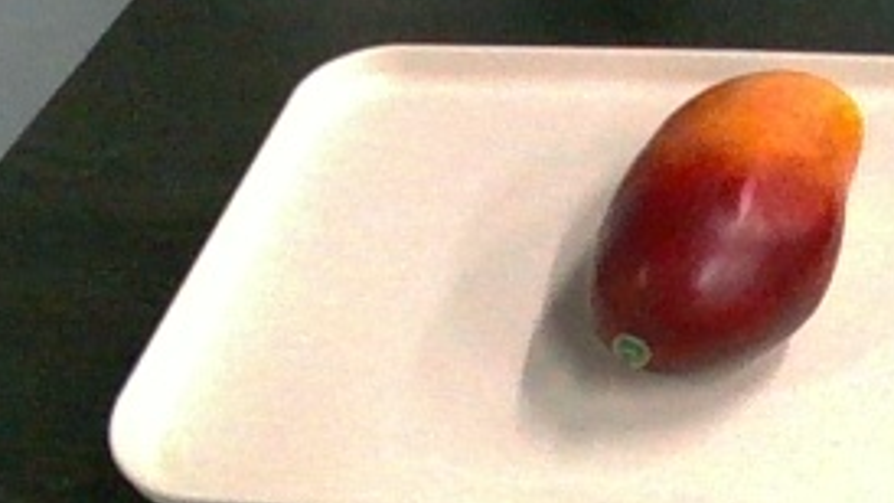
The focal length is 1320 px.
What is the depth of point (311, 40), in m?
0.54
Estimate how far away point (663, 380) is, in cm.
37.4
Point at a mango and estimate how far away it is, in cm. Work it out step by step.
Position in the image: (729, 210)
Opposite edges: (615, 198), (838, 243)
Span in the image = √((838 - 615)² + (243 - 198)²) = 227 px
Real span ≈ 6.3 cm
Distance = focal length × real span / span in the image = 1320 × 6.3 / 227 = 36.6 cm
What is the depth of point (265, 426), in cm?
37.5
